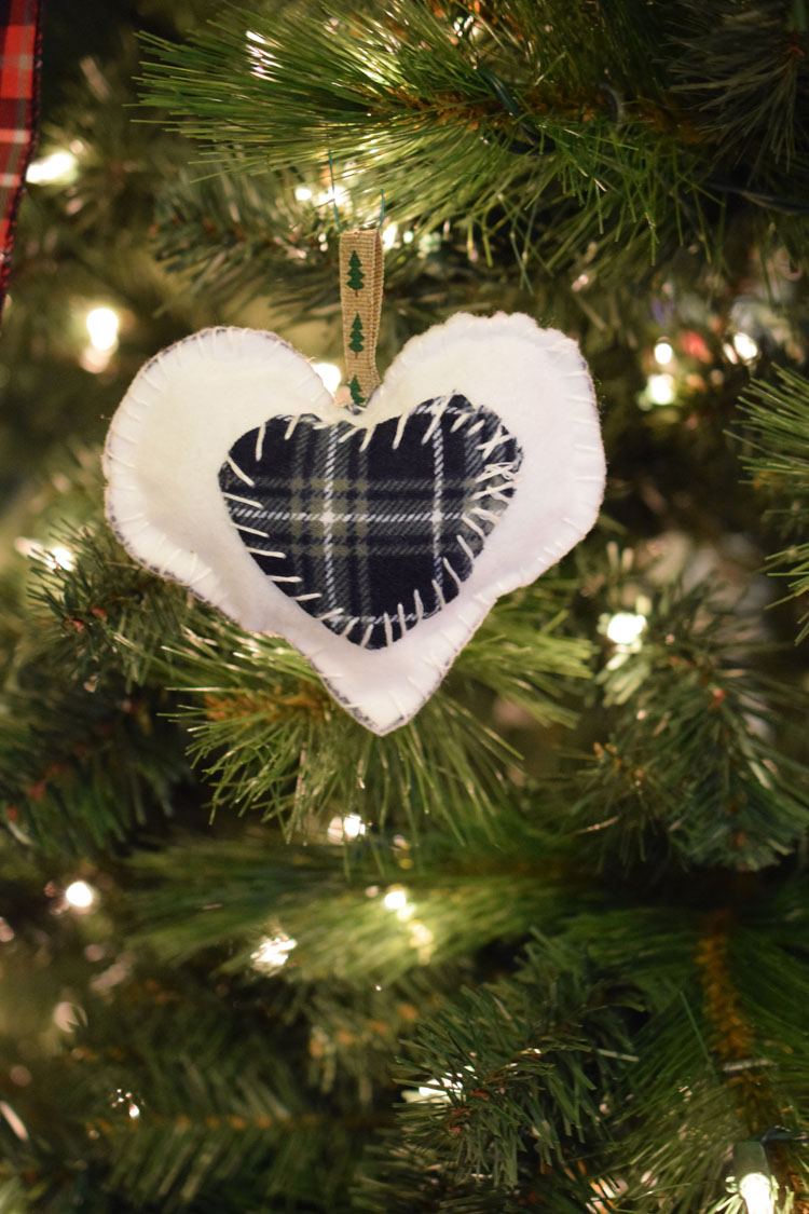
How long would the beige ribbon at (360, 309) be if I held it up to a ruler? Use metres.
0.039 m

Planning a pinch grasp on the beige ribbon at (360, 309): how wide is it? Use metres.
0.009 m

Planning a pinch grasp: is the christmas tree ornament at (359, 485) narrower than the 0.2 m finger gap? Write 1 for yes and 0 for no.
1

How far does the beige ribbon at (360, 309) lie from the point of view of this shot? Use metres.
0.272 m

